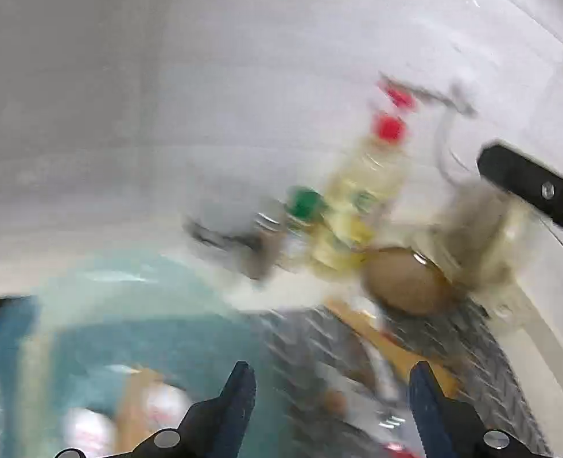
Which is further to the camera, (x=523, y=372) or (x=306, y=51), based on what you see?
(x=523, y=372)

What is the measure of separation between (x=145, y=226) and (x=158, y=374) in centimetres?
20.3

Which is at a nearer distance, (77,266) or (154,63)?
(154,63)

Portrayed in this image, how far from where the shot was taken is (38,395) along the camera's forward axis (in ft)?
0.881

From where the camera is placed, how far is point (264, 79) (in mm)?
368

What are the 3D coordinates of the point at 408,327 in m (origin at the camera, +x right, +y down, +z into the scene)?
(0.172, 0.132, 0.444)

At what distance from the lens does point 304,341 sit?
0.399m

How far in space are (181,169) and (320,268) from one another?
224 mm

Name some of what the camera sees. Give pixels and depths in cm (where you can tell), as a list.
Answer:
- clear blue tray (46, 328)
- brown lid (405, 282): 50.0 cm

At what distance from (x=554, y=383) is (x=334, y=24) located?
1.996ft

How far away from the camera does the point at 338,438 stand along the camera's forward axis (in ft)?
1.022

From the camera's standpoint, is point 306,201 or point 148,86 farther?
point 306,201

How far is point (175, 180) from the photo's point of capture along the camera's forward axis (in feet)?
1.391

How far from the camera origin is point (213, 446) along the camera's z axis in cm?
7.2

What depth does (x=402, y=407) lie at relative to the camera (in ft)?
1.149

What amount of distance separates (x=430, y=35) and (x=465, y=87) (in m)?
0.098

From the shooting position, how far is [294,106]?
40.0 centimetres

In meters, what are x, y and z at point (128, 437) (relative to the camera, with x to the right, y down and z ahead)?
(-0.152, 0.185, 0.266)
